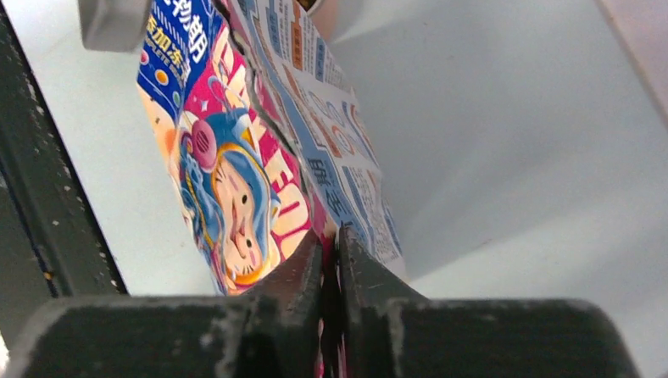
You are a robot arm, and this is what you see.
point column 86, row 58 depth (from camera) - 42.0 cm
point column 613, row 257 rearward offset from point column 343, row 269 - 36.1 cm
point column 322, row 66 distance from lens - 27.9 cm
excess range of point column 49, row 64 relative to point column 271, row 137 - 24.2 cm
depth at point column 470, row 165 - 45.5 cm
